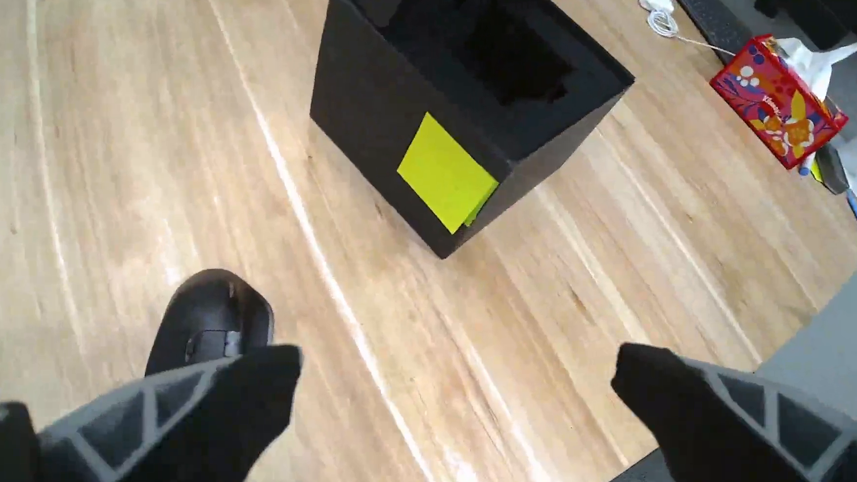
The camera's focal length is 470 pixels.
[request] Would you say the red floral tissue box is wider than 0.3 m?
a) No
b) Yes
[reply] a) No
